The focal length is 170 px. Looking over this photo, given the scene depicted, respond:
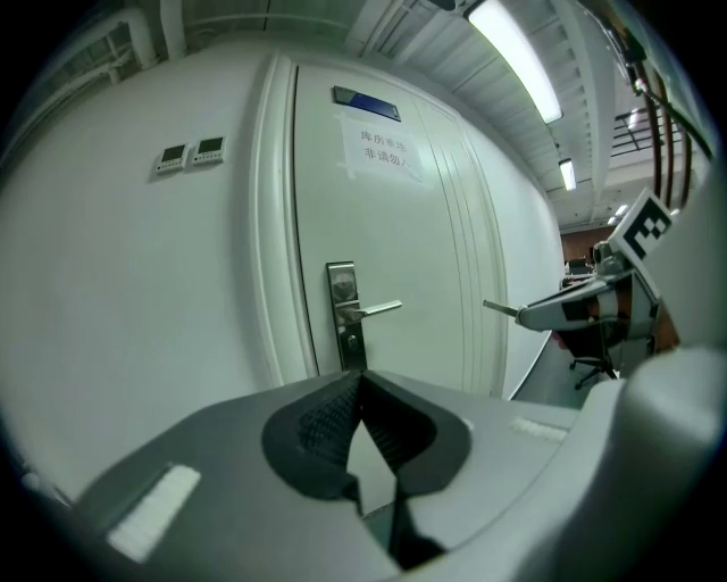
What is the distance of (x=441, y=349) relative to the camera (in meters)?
0.545

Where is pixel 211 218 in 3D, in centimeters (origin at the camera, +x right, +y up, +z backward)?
(-32.6, 15.8, -28.6)

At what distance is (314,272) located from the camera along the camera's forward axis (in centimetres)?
38.0

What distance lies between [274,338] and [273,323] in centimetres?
3.2

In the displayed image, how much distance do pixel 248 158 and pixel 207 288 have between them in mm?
318

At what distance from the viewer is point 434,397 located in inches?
2.75

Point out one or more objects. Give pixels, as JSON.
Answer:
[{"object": "key", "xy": [500, 306]}]

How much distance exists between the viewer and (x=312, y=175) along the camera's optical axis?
0.375 m

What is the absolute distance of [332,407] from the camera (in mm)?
75

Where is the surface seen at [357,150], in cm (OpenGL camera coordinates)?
(-1.3, 41.6, -42.3)

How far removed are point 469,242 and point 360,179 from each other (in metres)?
0.500

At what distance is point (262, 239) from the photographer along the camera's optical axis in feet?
1.058

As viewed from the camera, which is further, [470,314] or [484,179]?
[484,179]

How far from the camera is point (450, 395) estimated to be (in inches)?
2.75

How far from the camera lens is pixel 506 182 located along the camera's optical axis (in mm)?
897

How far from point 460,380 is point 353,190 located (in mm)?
785

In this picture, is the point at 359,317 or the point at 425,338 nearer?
the point at 359,317

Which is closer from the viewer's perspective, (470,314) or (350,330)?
(350,330)
